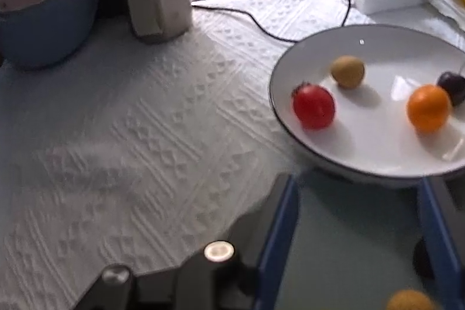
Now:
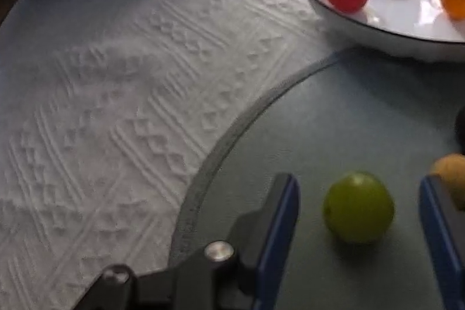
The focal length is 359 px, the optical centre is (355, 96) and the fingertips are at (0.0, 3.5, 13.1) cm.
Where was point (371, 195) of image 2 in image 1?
out of view
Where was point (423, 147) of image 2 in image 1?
[385, 278]
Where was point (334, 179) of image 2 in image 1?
out of view
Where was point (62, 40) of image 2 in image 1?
[44, 137]
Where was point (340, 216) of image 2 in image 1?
out of view
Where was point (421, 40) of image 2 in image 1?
[383, 175]
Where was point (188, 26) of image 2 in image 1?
[162, 133]
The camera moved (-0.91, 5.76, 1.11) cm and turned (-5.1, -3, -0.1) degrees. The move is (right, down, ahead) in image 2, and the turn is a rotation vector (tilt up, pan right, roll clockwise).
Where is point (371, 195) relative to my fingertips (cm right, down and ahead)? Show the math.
Match in image 1: out of view, so can't triangulate
Estimated depth ≈ 13.3 cm
Right of the camera = (x - centre x) × depth / focal length = (371 - 355) × 13.3 / 359 = 0.6 cm
Down from the camera = (y - centre y) × depth / focal length = (195 - 96) × 13.3 / 359 = 3.7 cm
From the fingertips = (right, down, depth) - fingertips = (0.6, 3.7, 13.3) - (0.0, 3.5, 13.1) = (0.6, 0.2, 0.2) cm
Would closing now pinch that exact spot? yes
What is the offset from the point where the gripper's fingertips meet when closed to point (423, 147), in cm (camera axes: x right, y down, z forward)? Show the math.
Match in image 1: (385, 278)
Lens distortion: too large to triangulate
Estimated depth ≈ 18.1 cm
Right of the camera = (x - centre x) × depth / focal length = (423 - 355) × 18.1 / 359 = 3.4 cm
Down from the camera = (y - centre y) × depth / focal length = (147 - 96) × 18.1 / 359 = 2.6 cm
From the fingertips = (right, down, depth) - fingertips = (3.4, 2.6, 18.1) - (0.0, 3.5, 13.1) = (3.4, -0.9, 5.0) cm
Would closing now pinch that exact spot? no
